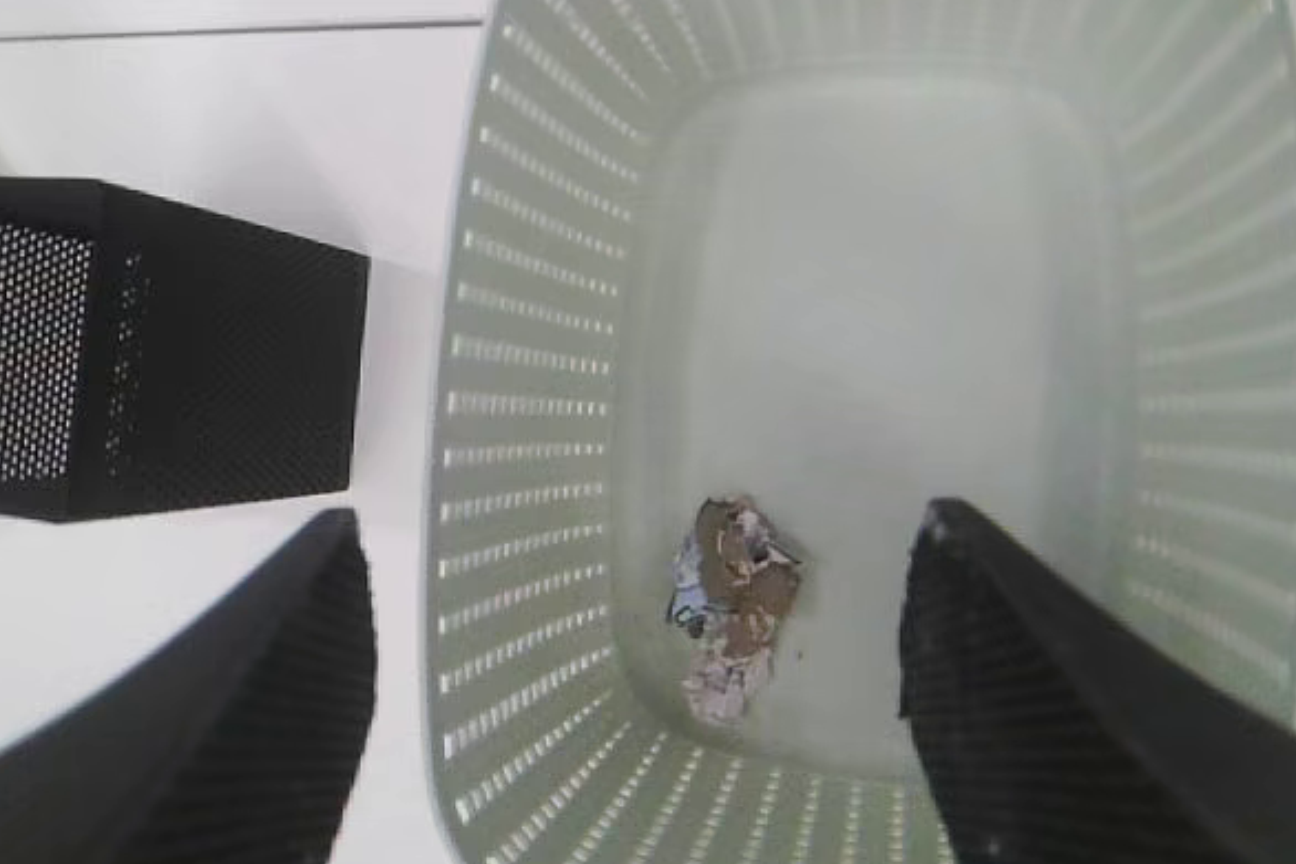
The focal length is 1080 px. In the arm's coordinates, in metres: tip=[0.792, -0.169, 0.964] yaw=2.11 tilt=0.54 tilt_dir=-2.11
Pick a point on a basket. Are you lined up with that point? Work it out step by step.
Basket: at (529, 392)
Where the gripper would land: (795, 431)
Offset right in the picture: about -0.056 m
Offset up in the picture: about 0.011 m
Picture right, in the arm's axes = (cos(yaw), sin(yaw)) = (cos(2.11), sin(2.11)) = (-0.513, 0.858)
Picture up, in the arm's axes = (-sin(yaw), cos(yaw)) = (-0.858, -0.513)
Move = offset right * picture right + offset up * picture up = -0.056 * (-0.513, 0.858) + 0.011 * (-0.858, -0.513) = (0.019, -0.054) m
Goal = tip + move = (0.792, -0.169) + (0.019, -0.054) = (0.811, -0.223) m
Distance to move = sqrt(0.019^2 + (-0.054)^2) = 0.057 m
Lined up (within 0.02 m)? 0.057 >= 0.02, so no
